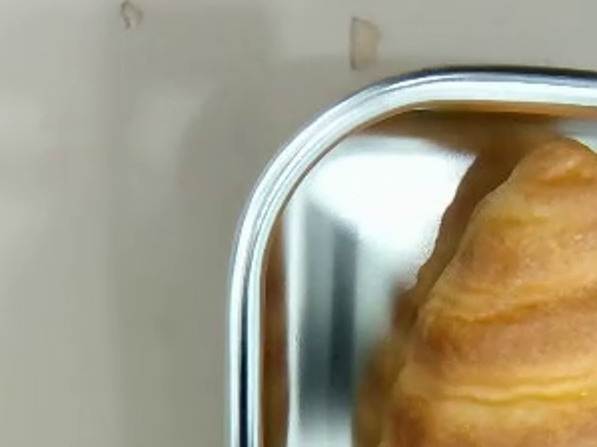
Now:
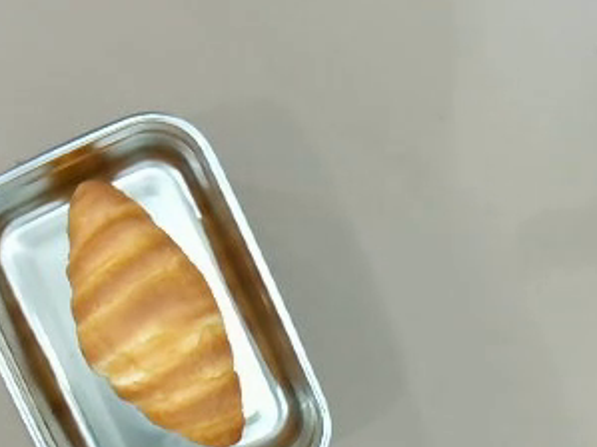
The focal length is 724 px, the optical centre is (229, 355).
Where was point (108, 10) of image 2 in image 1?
out of view
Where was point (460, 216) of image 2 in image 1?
out of view
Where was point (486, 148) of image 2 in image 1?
out of view
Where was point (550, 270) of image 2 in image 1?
out of view
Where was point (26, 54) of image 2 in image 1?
out of view
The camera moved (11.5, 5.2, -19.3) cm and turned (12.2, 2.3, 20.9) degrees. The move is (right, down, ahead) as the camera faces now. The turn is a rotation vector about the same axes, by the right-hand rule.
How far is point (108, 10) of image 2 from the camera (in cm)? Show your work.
In image 1: out of view, so can't triangulate
Depth: about 35.5 cm
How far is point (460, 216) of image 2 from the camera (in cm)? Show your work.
In image 1: out of view, so can't triangulate
Depth: about 38.4 cm
